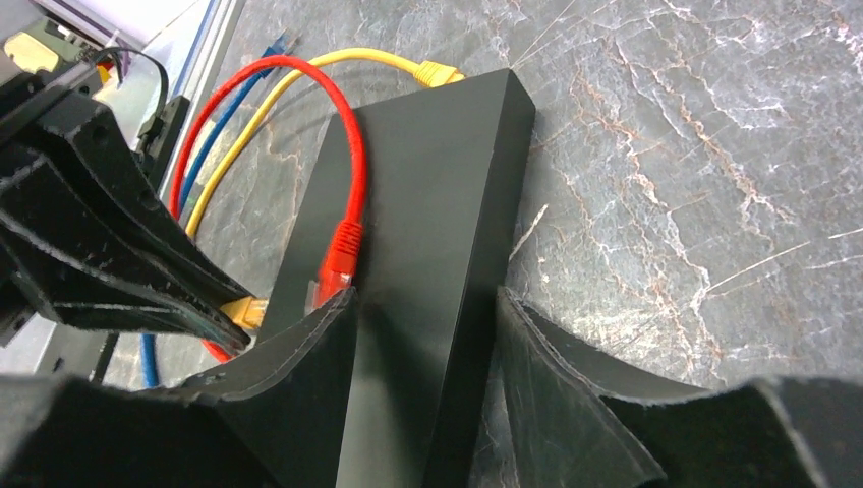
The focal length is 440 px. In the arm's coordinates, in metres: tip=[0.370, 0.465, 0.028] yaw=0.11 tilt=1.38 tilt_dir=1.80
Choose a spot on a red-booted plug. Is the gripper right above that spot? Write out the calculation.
Red-booted plug: pixel (337, 269)
Going straight down, the gripper lands at: (425, 296)
Error right in the image ~ -0.029 m
Error up in the image ~ 0.011 m
Image right, in the arm's axes = (cos(yaw), sin(yaw)) = (cos(0.11), sin(0.11)) = (0.994, 0.110)
Image up, in the arm's axes = (-sin(yaw), cos(yaw)) = (-0.110, 0.994)
Move = error right * image right + error up * image up = -0.029 * (0.994, 0.110) + 0.011 * (-0.110, 0.994) = (-0.030, 0.008) m
Target = tip + move = (0.370, 0.465) + (-0.030, 0.008) = (0.340, 0.473) m
Length of the move = sqrt((-0.030)**2 + 0.008**2) = 0.031 m
Lined up (within 0.02 m)? 0.031 >= 0.02, so no
